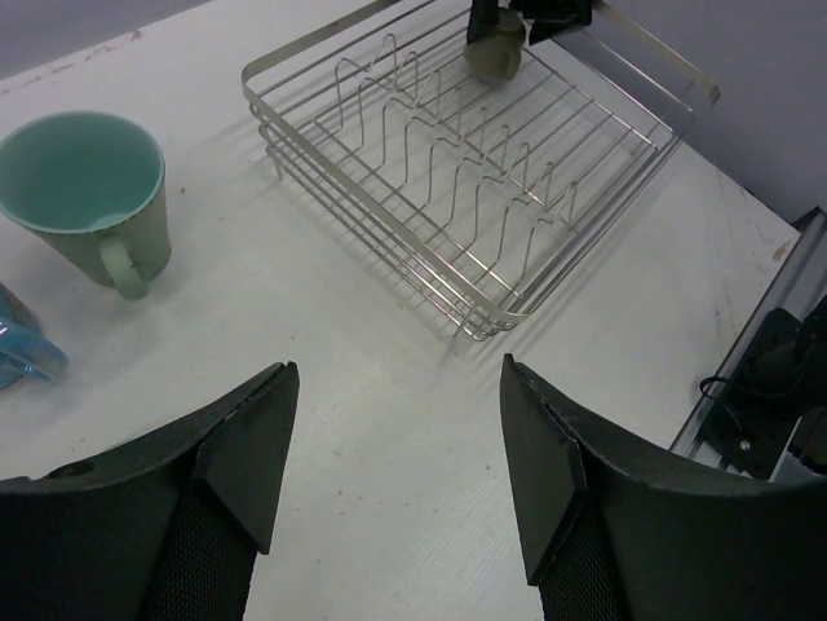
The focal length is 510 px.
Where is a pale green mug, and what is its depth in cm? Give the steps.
Location: (91, 194)
Edges: (52, 246), (140, 127)
Size in the image = sqrt((140 - 52)^2 + (246 - 127)^2) = 148 px
Actual size ≈ 10.6 cm
Depth = focal length * actual size / size in the image = 510 * 10.6 / 148 = 36.5 cm
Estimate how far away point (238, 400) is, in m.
0.11
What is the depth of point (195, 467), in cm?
8.4
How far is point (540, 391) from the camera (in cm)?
12.1
